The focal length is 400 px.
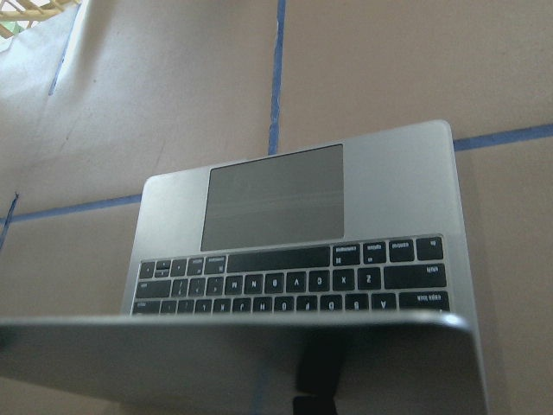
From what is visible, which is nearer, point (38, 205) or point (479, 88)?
point (479, 88)

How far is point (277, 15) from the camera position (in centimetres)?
45.9

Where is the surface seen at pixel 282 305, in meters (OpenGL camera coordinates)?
(0.004, -0.077, -0.311)

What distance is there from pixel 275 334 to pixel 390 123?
10.96 inches

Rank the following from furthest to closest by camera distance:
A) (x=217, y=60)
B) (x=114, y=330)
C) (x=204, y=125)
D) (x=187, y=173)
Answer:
(x=217, y=60), (x=204, y=125), (x=187, y=173), (x=114, y=330)

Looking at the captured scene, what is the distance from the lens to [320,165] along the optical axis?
345 mm

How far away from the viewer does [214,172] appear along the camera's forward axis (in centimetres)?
39.7

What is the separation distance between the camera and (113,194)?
46.8 centimetres

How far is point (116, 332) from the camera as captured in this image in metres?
0.12

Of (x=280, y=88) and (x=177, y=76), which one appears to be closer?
(x=280, y=88)

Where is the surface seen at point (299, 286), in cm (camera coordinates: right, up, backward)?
(1.7, -6.3, -31.1)

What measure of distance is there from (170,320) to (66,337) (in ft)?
0.18

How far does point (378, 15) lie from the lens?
392 millimetres

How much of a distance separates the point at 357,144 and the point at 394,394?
0.23m

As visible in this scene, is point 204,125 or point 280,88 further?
point 204,125

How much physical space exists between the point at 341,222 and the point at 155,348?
0.21m

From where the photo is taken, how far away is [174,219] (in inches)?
15.61

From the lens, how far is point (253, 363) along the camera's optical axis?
133mm

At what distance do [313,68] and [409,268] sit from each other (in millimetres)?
228

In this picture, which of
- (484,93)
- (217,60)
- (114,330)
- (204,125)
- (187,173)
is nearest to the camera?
(114,330)

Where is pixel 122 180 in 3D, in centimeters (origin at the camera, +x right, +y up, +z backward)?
(-18.3, 3.1, -47.0)

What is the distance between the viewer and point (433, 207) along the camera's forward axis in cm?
28.9

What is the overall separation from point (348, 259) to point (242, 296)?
0.309 ft
